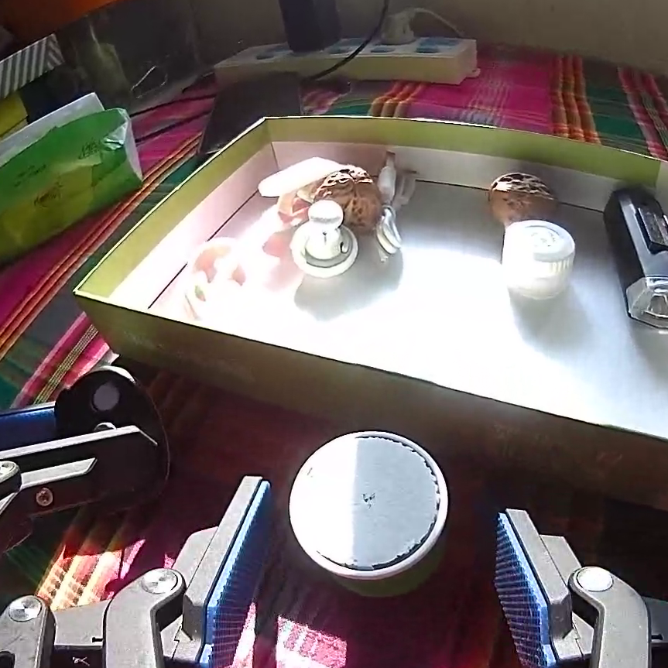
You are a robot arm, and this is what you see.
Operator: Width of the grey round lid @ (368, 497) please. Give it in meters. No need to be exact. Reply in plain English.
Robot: Approximately 0.03 meters.
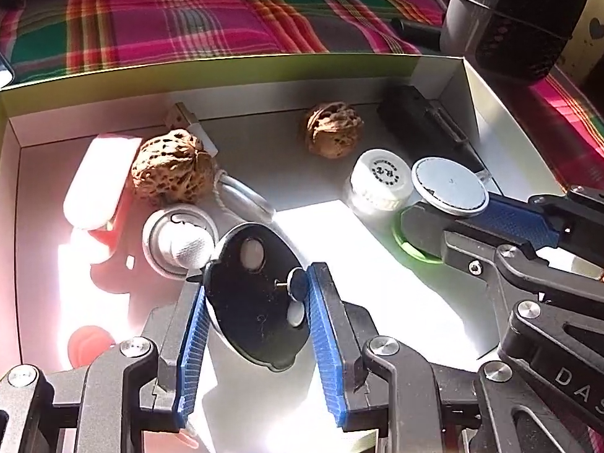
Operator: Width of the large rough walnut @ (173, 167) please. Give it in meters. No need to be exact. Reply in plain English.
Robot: Approximately 0.03 meters.
